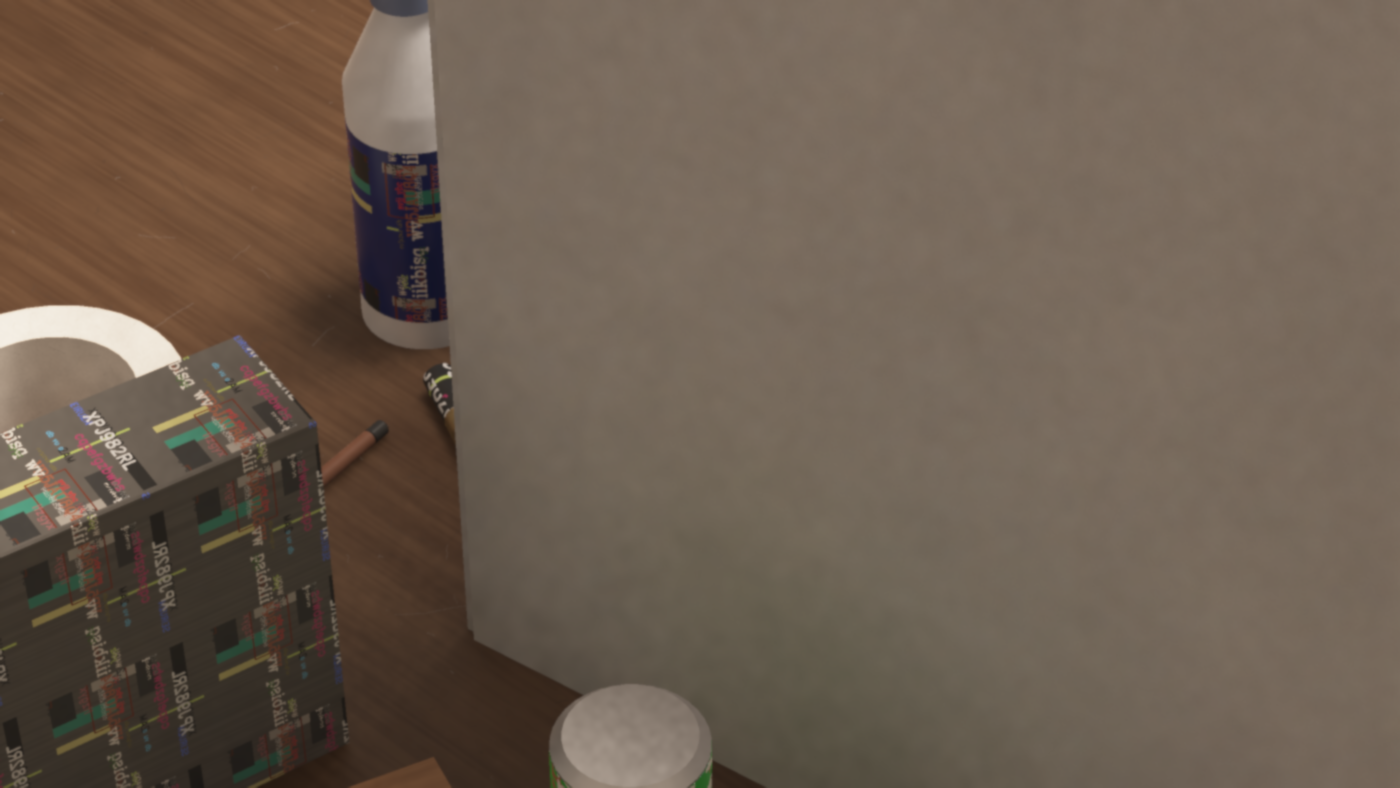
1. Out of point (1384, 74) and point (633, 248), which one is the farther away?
Point (633, 248)
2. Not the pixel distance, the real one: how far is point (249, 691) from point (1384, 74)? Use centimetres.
Approximately 50.6 centimeters
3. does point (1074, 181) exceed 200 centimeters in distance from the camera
No
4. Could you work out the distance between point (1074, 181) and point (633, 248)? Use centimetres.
Approximately 18.7 centimeters
